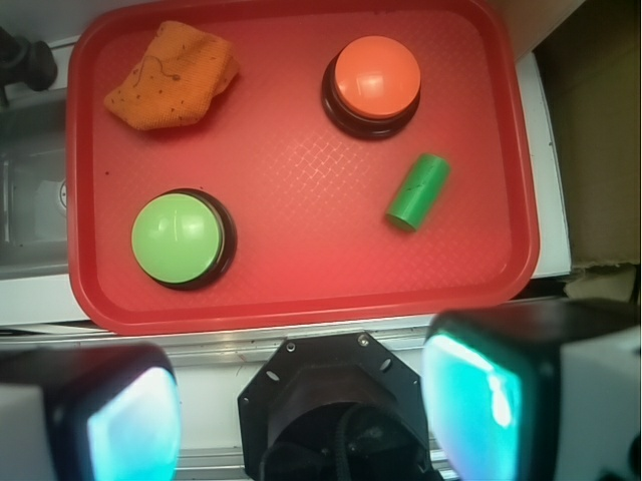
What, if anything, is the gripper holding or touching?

Nothing.

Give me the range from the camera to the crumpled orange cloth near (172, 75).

10.2 inches

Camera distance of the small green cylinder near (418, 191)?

10.8 inches

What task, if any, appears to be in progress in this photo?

No specific task is evident.

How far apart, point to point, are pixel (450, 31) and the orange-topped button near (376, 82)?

4.6 inches

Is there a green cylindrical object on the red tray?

Yes, there is.

